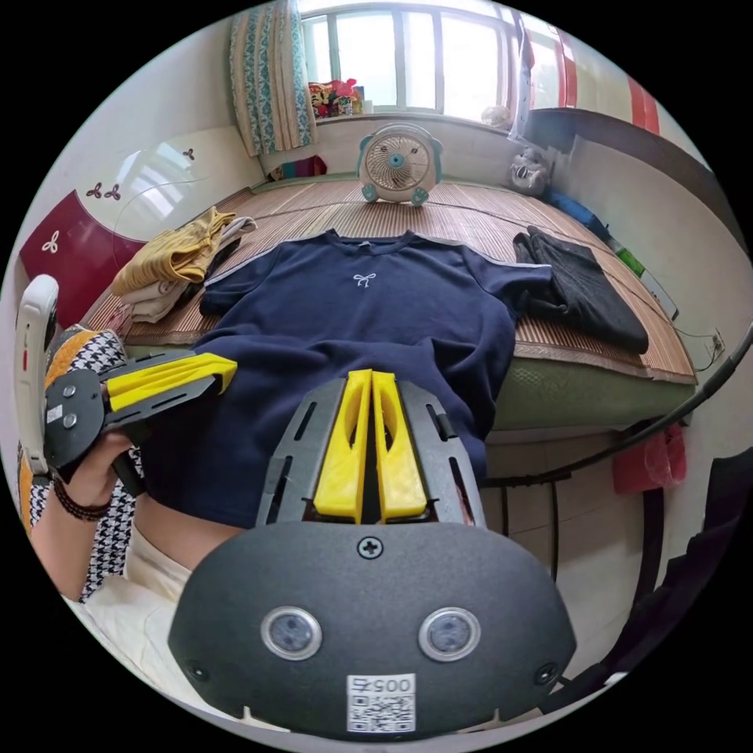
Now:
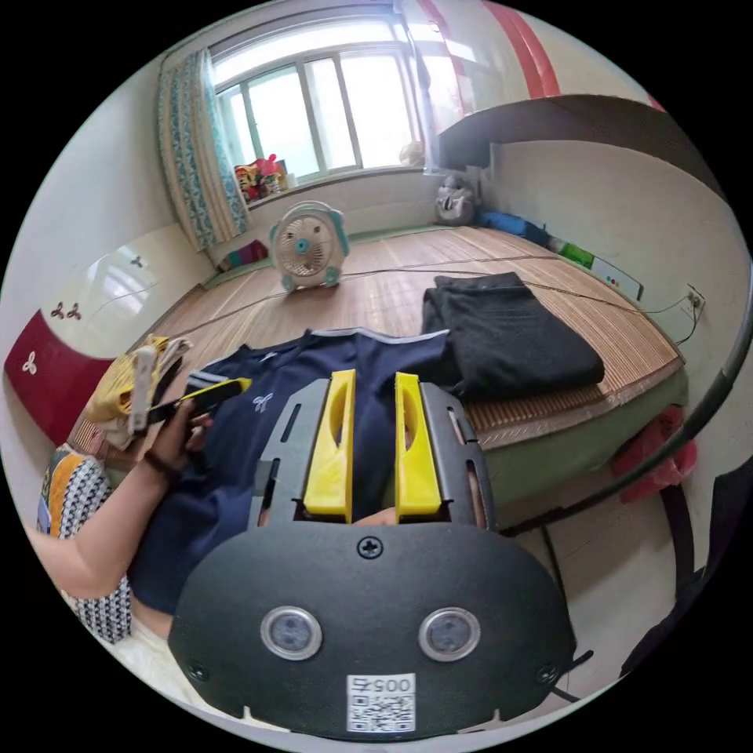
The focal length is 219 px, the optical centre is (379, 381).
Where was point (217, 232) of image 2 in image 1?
[278, 140]
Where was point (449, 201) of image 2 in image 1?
[523, 171]
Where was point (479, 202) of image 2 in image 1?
[549, 182]
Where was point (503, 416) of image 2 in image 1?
[584, 344]
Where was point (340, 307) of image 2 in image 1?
[432, 225]
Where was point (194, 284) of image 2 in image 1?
[243, 186]
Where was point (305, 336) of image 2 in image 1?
[406, 235]
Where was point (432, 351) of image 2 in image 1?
[540, 275]
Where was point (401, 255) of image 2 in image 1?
[478, 201]
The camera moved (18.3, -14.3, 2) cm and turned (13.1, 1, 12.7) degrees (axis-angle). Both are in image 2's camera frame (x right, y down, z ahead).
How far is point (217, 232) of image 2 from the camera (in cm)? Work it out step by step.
In image 1: (278, 140)
Lens distortion: too large to triangulate
Estimated depth: about 129.4 cm
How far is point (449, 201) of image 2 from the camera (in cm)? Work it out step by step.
In image 1: (523, 171)
Lens distortion: too large to triangulate
Estimated depth: about 129.0 cm
